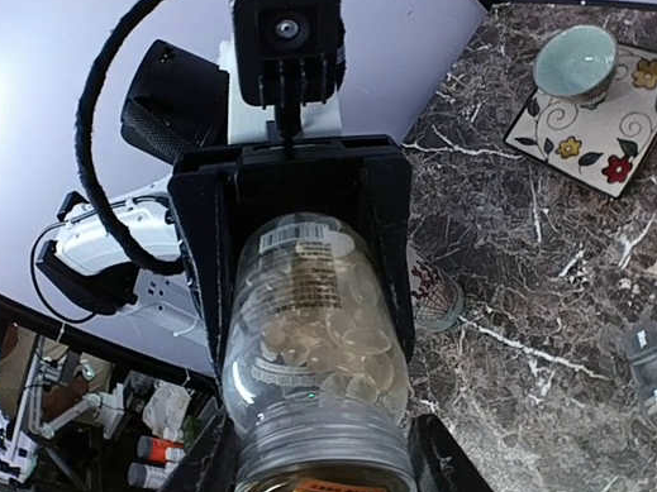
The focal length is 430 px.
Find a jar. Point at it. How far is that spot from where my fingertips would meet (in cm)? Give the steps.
Where the fingertips would meet: pixel (325, 435), depth ~ 9.4 cm
Jar: pixel (314, 367), depth ~ 9.3 cm
Ahead = object depth - fingertip depth = 9.3 - 9.4 = -0.1 cm
Right of the fingertips ~ -0.2 cm
Down from the fingertips ~ -1.8 cm
Total distance = sqrt(ahead**2 + right**2 + down**2) = sqrt((-0.1)**2 + (-0.2)**2 + (-1.8)**2) = 1.8 cm
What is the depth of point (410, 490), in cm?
7.6
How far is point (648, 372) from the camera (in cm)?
29.3
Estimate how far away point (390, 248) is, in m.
0.146
